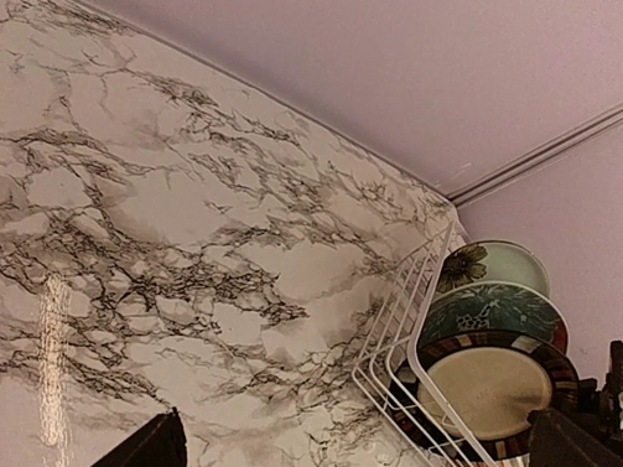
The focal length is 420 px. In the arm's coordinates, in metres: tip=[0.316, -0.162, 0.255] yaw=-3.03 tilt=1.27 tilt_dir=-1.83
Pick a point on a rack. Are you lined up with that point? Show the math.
Rack: at (375, 377)
Where the gripper would land, going straight down: (86, 448)
Error right in the image ≈ 0.317 m
Error up in the image ≈ 0.139 m
Image right, in the arm's axes = (cos(yaw), sin(yaw)) = (cos(-3.03), sin(-3.03)) = (-0.994, -0.111)
Image up, in the arm's axes = (-sin(yaw), cos(yaw)) = (0.111, -0.994)
Move = error right × image right + error up × image up = 0.317 × (-0.994, -0.111) + 0.139 × (0.111, -0.994) = (-0.300, -0.173) m
Target = tip + move = (0.316, -0.162) + (-0.300, -0.173) = (0.016, -0.335) m
Distance to move = √((-0.300)² + (-0.173)²) = 0.346 m
Lined up (within 0.02 m)? 0.346 ≥ 0.02, so no
